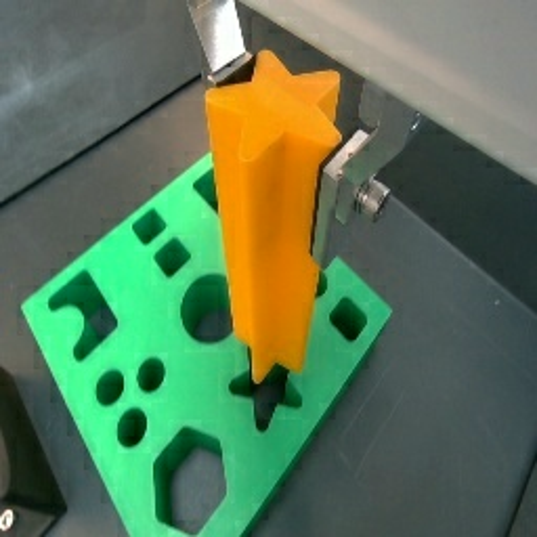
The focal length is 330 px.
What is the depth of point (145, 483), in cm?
22.2
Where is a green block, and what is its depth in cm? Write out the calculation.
Location: (118, 328)
Edge pixels: (88, 249), (297, 459)
Span in pixels = √((297 - 88)² + (459 - 249)²) = 296 px
Real span ≈ 23.3 cm
Distance = focal length × real span / span in pixels = 330 × 23.3 / 296 = 26.0 cm
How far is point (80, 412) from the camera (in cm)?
24.2
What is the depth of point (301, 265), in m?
0.150
